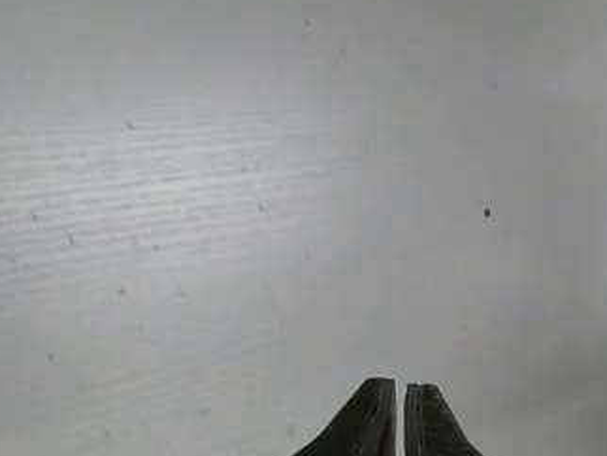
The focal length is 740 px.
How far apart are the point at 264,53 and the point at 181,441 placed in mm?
164

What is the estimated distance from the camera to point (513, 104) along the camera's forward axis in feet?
1.244

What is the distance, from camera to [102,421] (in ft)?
0.870

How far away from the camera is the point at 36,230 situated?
0.903 ft

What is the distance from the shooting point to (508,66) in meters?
0.384

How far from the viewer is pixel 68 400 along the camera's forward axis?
0.263 m

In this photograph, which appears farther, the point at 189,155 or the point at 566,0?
the point at 566,0

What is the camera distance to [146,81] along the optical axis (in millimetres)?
306

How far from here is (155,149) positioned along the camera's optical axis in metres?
0.300

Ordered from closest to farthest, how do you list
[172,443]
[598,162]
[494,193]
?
1. [172,443]
2. [494,193]
3. [598,162]

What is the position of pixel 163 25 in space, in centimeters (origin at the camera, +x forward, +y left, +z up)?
(31.5, 5.4, 7.9)

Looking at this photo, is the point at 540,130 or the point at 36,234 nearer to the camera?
the point at 36,234

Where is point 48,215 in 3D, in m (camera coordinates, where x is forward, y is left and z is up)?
(0.278, 0.088, 0.003)

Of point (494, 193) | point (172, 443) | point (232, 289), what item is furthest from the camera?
point (494, 193)

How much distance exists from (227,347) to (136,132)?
0.088 meters

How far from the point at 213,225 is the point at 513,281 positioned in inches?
5.81

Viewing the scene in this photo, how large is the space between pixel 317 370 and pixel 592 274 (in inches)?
6.56

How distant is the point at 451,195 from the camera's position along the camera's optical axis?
349 millimetres

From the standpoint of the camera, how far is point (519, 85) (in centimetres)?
38.4

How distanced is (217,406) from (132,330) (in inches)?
1.63

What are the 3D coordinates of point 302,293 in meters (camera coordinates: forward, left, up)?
(0.307, 0.000, -0.027)

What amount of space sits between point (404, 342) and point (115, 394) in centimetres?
12.1

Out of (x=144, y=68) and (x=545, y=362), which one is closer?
(x=144, y=68)
